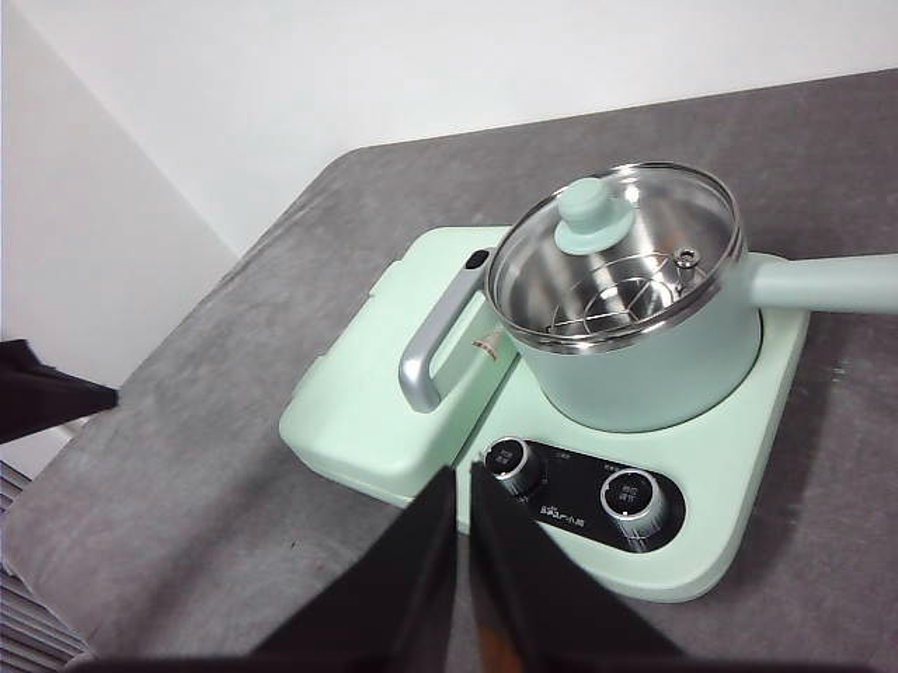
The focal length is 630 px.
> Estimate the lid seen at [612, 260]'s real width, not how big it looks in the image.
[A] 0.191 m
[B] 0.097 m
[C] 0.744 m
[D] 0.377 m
B
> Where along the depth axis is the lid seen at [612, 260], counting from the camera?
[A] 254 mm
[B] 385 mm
B
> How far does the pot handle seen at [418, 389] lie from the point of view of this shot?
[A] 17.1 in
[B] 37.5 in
A
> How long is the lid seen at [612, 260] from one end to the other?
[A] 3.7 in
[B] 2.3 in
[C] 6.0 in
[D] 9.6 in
C
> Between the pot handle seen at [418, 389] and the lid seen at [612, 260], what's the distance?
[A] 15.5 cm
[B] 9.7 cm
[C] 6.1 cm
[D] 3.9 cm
A
